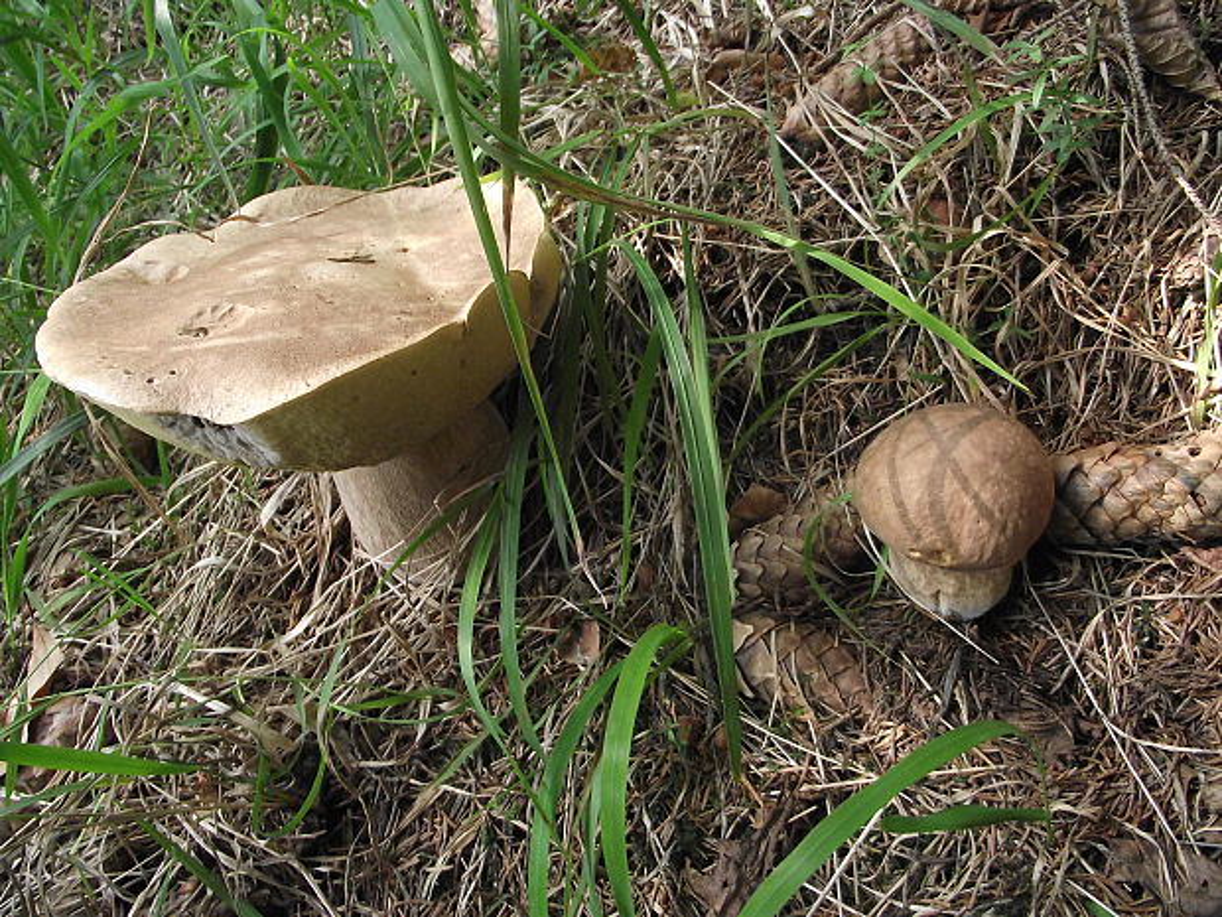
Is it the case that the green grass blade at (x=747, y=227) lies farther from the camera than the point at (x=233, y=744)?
Nope.
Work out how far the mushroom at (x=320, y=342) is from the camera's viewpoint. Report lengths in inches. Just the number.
16.0
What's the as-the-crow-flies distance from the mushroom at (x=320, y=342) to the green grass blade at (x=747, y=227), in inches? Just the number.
5.5
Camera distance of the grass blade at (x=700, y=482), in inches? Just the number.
16.8
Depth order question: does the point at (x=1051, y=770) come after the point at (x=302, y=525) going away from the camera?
Nope.
